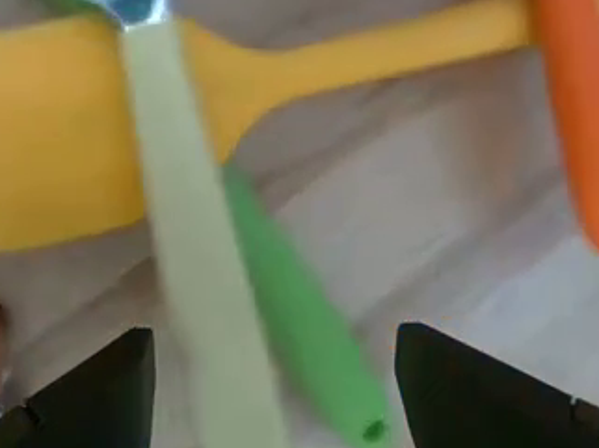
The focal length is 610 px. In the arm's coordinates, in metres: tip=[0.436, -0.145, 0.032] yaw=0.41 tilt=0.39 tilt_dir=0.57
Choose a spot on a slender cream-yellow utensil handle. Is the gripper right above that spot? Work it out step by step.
Slender cream-yellow utensil handle: at (203, 277)
Where the gripper would land: (270, 345)
Offset right in the image: about -0.014 m
Offset up in the image: about 0.016 m
Image right, in the arm's axes = (cos(yaw), sin(yaw)) = (cos(0.41), sin(0.41)) = (0.917, 0.399)
Image up, in the arm's axes = (-sin(yaw), cos(yaw)) = (-0.399, 0.917)
Move = offset right * image right + offset up * image up = -0.014 * (0.917, 0.399) + 0.016 * (-0.399, 0.917) = (-0.019, 0.009) m
Goal = tip + move = (0.436, -0.145) + (-0.019, 0.009) = (0.417, -0.136) m
Distance to move = sqrt((-0.019)^2 + 0.009^2) = 0.021 m
Lined up (within 0.02 m)? 0.021 >= 0.02, so no
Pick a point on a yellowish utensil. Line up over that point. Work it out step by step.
Yellowish utensil: at (0, 105)
Where the gripper would land: (270, 345)
Offset right in the image: about -0.041 m
Offset up in the image: about 0.043 m
Image right, in the arm's axes = (cos(yaw), sin(yaw)) = (cos(0.41), sin(0.41)) = (0.917, 0.399)
Image up, in the arm's axes = (-sin(yaw), cos(yaw)) = (-0.399, 0.917)
Move = offset right * image right + offset up * image up = -0.041 * (0.917, 0.399) + 0.043 * (-0.399, 0.917) = (-0.055, 0.023) m
Goal = tip + move = (0.436, -0.145) + (-0.055, 0.023) = (0.381, -0.122) m
Distance to move = sqrt((-0.055)^2 + 0.023^2) = 0.060 m
Lined up before the move (within 0.02 m)? 0.060 >= 0.02, so no
